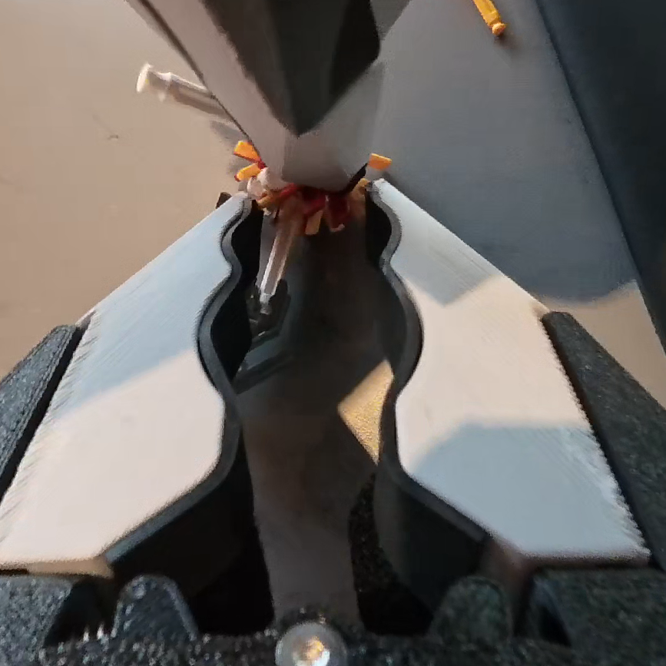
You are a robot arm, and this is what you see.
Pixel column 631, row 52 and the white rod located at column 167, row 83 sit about 0.12 m from each other.
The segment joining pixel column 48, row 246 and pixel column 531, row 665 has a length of 0.16 m.
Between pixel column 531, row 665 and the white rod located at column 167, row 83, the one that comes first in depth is pixel column 531, row 665.
